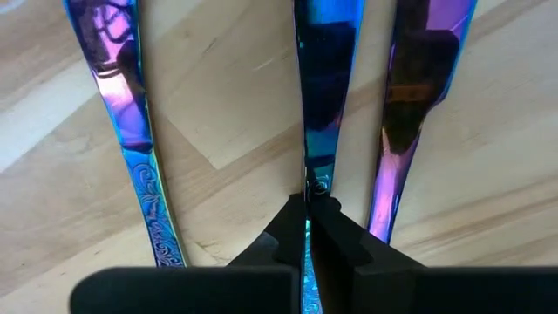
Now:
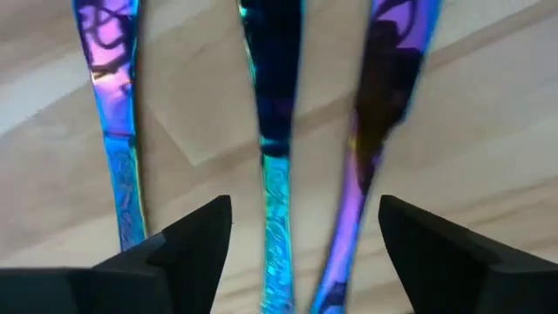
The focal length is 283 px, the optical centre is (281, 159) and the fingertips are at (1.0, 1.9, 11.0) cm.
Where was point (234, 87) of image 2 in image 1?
[252, 81]
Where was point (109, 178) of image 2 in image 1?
[133, 190]
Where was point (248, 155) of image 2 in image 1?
[275, 152]
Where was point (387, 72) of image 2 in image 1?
[419, 53]
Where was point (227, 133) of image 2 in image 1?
[249, 131]
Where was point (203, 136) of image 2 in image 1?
[224, 137]
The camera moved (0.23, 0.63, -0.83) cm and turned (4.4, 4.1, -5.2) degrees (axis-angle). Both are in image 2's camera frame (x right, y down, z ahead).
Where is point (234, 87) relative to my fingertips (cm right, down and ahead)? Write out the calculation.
Same point in image 1: (252, 81)
Lens distortion: small
Corrected for the turn = (252, 81) rotated by (-4.4, -4.1, 5.2) degrees = (238, 100)
Disparity in y = 100 − 87 = 13 px
Pixels from centre = 100 − 159 = -59 px
Depth = (focal length × move down − pixels from centre × move ahead) ÷ disparity = (283 × 0.63 − (-59) × (-0.83)) ÷ 13 = (178.29 − 48.97) ÷ 13 = 129.32 ÷ 13 = 9.9 cm
Right of the camera = (x − centre x) × depth ÷ focal length = (234 − 281) × 9.9 ÷ 283 = -1.6 cm
Down from the camera = (y − centre y) × depth ÷ focal length = (87 − 159) × 9.9 ÷ 283 = -2.5 cm
From the fingertips = (right, down, depth) − fingertips = (-1.6, -2.5, 9.9) − (1.0, 1.9, 11.0) = (-2.6, -4.4, -1.1) cm
Between the fingers? no
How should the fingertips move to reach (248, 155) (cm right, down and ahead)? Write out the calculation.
Same point in image 1: (275, 152)
Lens distortion: small
Corrected for the turn = (275, 152) rotated by (-4.4, -4.1, 5.2) degrees = (254, 172)
Disparity in y = 172 − 155 = 17 px
Pixels from centre = 172 − 159 = 13 px
Depth = (focal length × move down − pixels from centre × move ahead) ÷ disparity = (283 × 0.63 − 13 × (-0.83)) ÷ 17 = (178.29 − (-10.79)) ÷ 17 = 189.08 ÷ 17 = 11.1 cm
Right of the camera = (x − centre x) × depth ÷ focal length = (248 − 281) × 11.1 ÷ 283 = -1.3 cm
Down from the camera = (y − centre y) × depth ÷ focal length = (155 − 159) × 11.1 ÷ 283 = -0.2 cm
From the fingertips = (right, down, depth) − fingertips = (-1.3, -0.2, 11.1) − (1.0, 1.9, 11.0) = (-2.3, -2.1, 0.1) cm
Between the fingers? no
